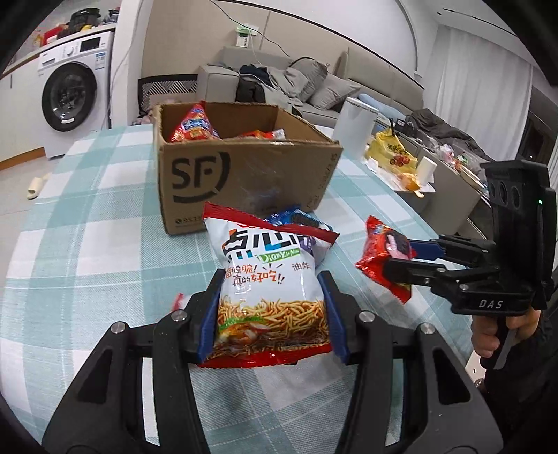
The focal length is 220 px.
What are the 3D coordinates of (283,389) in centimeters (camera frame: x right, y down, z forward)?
(0.8, 12.9, 12.6)

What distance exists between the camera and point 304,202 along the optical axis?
0.278m

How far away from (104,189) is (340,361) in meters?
0.358

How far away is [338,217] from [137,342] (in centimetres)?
29.3

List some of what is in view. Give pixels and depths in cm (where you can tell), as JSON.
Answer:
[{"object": "yellow bag", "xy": [392, 149], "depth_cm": 84.9}, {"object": "white noodle-snack bag", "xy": [270, 279], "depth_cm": 9.8}, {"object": "sofa", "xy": [325, 116], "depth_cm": 147.9}, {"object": "washing machine", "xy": [73, 94]}, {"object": "open SF cardboard box", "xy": [243, 174], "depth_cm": 20.3}, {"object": "paper cup", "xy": [426, 169], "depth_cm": 81.6}]

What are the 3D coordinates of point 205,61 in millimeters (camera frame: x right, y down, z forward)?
(-595, -1394, 1456)

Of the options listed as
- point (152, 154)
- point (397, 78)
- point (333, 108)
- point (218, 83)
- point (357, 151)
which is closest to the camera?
point (152, 154)

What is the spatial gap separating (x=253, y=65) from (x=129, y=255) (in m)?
1.865

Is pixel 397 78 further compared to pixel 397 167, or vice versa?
pixel 397 78

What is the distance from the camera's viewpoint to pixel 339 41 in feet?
5.486

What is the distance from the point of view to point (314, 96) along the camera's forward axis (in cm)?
157.6

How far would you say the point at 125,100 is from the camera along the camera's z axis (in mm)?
1025

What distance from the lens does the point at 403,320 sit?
19.0 centimetres

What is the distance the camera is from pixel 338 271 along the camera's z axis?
0.229m

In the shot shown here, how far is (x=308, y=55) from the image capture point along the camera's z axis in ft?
5.640

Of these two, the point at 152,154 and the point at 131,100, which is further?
the point at 131,100

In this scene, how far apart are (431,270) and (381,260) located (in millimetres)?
42

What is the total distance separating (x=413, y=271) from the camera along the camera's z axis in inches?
5.07
